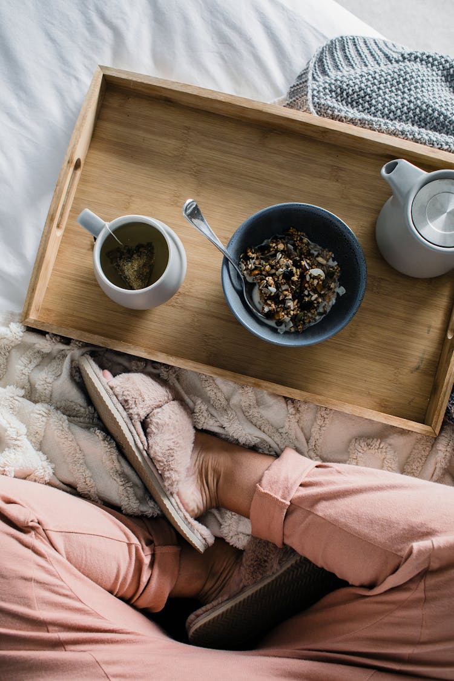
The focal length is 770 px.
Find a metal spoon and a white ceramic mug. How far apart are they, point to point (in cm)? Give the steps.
Metal spoon: pixel (210, 234), depth ≈ 79.4 cm
White ceramic mug: pixel (167, 259), depth ≈ 82.3 cm
Offset in the image plane ≈ 5.2 cm
Depth offset = 82.3 - 79.4 = 2.9 cm
Straight-line distance = √(offset in the image plane² + depth offset²) = √(5.2² + 2.9²) = 6.0 cm
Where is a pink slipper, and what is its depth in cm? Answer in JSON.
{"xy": [149, 437], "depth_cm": 86.7}
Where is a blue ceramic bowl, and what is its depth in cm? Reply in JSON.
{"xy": [318, 234], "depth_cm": 84.0}
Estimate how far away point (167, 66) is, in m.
0.951
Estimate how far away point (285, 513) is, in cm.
85.5
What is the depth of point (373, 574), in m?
0.802
